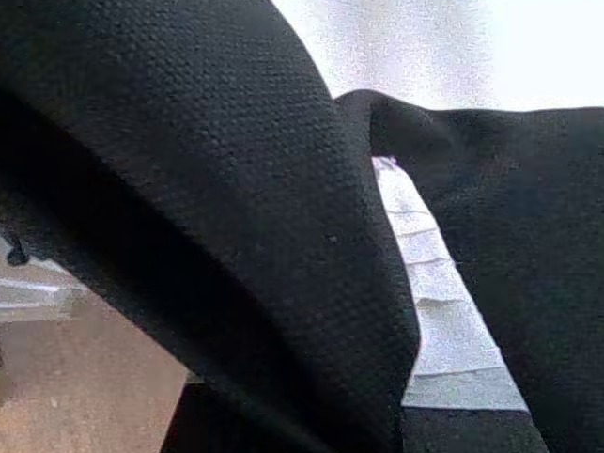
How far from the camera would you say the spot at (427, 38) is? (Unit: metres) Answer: From where the picture was taken, the spot at (427, 38) is about 0.764 metres away.
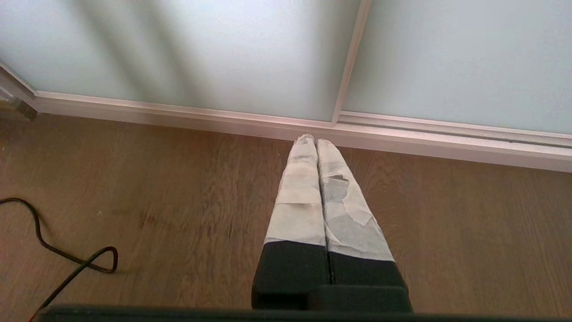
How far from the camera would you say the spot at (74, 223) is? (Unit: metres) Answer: From where the picture was taken, the spot at (74, 223) is about 0.683 metres away.
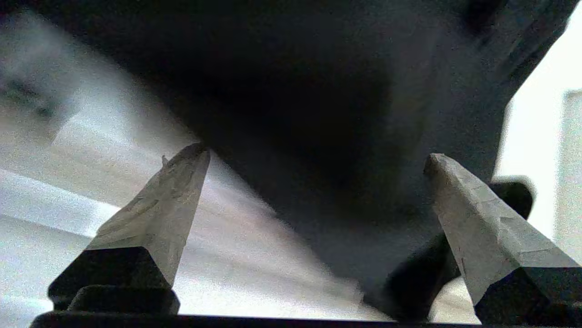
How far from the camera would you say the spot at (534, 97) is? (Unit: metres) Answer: From where the picture was taken, the spot at (534, 97) is about 0.435 metres away.
